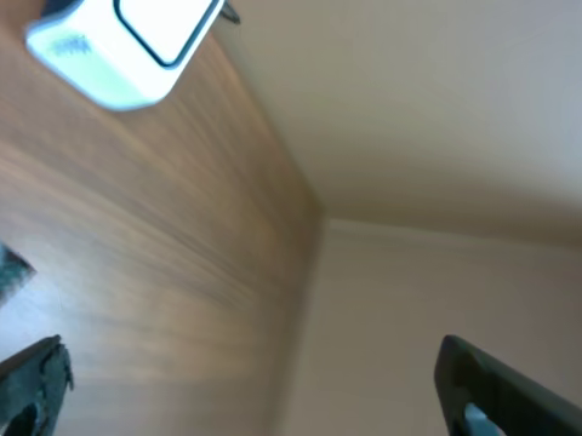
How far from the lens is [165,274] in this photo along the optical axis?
1.386 feet

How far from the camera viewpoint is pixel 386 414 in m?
0.800

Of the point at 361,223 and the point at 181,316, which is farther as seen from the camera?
the point at 361,223

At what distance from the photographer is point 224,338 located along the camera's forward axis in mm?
577

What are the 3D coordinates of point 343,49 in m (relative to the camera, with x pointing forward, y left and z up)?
(0.469, -0.061, 0.198)

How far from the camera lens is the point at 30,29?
24.9 centimetres

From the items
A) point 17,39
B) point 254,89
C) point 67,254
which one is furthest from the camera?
point 254,89

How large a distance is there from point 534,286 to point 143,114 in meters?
0.792

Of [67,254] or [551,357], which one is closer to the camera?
[67,254]

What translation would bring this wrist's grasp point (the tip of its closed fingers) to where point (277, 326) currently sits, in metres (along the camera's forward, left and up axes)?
(0.690, 0.019, -0.182)

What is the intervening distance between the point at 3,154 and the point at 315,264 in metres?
0.765

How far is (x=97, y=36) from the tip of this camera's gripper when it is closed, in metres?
0.232

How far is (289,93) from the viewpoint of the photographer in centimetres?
56.6

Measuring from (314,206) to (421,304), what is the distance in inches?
12.23

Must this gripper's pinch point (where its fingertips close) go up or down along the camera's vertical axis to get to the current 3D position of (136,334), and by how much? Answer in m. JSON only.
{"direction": "down", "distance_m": 0.085}

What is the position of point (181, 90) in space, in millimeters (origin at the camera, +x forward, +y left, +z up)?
(415, 119, 138)

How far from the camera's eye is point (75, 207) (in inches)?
11.86

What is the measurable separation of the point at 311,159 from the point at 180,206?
340mm

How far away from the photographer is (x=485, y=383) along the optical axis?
7.9 centimetres

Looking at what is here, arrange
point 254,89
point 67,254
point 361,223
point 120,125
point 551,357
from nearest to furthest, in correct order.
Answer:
point 67,254 < point 120,125 < point 254,89 < point 551,357 < point 361,223

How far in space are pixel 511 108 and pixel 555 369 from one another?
0.523 metres

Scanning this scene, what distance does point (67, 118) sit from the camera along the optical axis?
0.286m

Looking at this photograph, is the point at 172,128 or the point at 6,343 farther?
the point at 172,128

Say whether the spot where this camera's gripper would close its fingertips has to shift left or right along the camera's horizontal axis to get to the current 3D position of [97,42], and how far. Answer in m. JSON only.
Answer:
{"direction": "left", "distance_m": 0.112}

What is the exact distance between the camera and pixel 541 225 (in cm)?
76.4

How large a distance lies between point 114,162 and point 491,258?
77.6 centimetres

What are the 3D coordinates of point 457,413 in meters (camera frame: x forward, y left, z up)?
(0.090, -0.036, -0.043)
